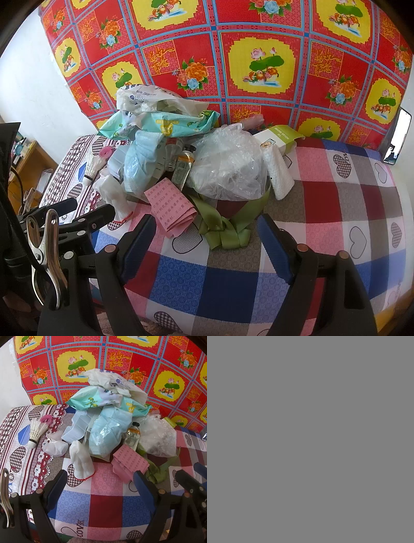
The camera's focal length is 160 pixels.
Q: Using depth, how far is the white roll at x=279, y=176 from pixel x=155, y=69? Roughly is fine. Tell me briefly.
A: About 0.30 m apart.
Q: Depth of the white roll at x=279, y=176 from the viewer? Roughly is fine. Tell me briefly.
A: 0.22 m from the camera.
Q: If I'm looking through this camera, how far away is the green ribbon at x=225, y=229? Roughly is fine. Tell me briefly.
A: 0.22 m.
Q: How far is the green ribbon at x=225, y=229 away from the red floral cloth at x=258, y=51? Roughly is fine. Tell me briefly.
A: Roughly 0.29 m in a straight line.
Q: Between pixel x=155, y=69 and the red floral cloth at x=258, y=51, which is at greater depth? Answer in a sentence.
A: It would be pixel x=155, y=69.
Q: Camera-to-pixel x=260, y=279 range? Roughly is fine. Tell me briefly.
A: Approximately 0.18 m.
